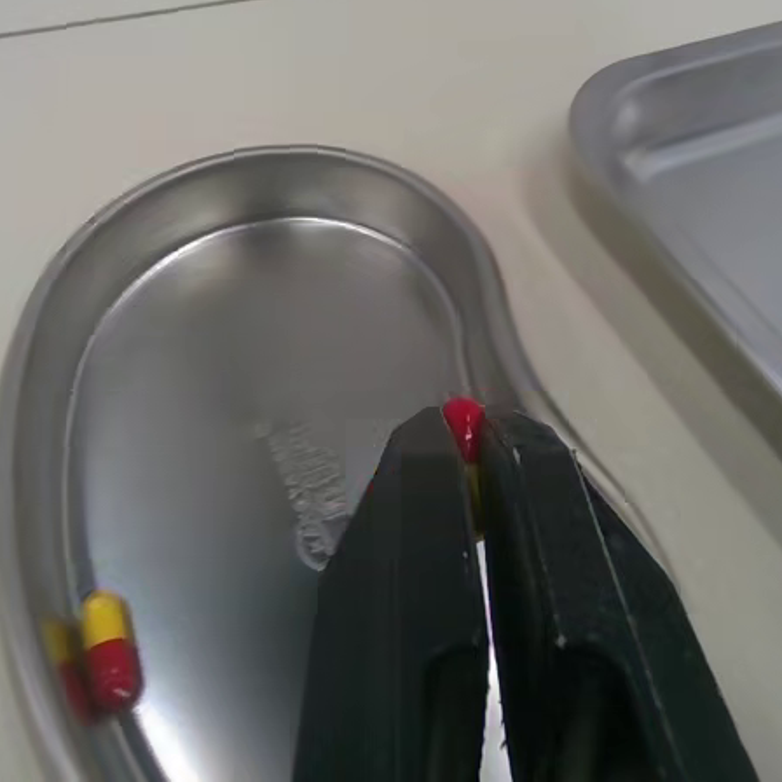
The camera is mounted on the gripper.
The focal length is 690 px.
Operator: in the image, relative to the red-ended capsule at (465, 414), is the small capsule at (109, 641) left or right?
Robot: Left
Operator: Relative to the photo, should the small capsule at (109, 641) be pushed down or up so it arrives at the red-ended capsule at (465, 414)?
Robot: Up
